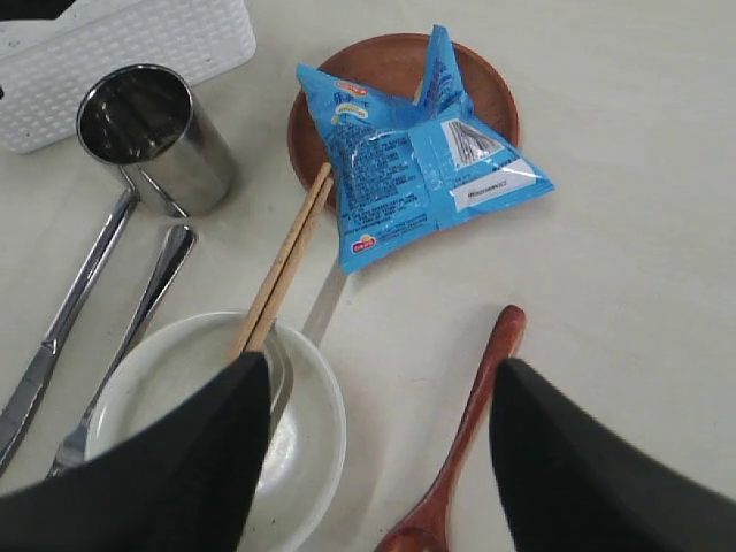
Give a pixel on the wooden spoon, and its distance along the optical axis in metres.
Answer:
[472, 403], 0.320 metres

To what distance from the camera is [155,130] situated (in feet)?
1.148

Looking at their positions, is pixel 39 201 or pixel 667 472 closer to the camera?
pixel 667 472

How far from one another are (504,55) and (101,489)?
15.60 inches

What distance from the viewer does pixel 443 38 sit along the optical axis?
34.5 centimetres

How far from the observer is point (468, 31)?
0.412 m

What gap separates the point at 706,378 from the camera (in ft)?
1.035

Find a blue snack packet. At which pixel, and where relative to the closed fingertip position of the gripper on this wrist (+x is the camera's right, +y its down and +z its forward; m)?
[403,161], offset (0.018, -0.084, 0.193)

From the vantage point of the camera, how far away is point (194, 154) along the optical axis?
0.318m

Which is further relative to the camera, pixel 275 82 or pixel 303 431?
pixel 275 82

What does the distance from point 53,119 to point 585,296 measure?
0.363 metres

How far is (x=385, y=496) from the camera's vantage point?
1.017 ft

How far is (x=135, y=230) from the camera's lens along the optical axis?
15.01 inches

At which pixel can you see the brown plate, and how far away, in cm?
[483, 93], 38.0 cm

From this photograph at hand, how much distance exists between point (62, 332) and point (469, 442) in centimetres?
25.8

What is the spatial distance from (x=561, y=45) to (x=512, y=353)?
0.729 feet

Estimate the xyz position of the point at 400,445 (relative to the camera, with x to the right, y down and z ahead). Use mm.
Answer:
(19, 108, 318)

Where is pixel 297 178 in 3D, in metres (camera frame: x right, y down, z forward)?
(-0.047, -0.050, 0.384)

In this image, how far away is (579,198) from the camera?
0.359 meters

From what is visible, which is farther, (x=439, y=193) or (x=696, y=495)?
(x=439, y=193)
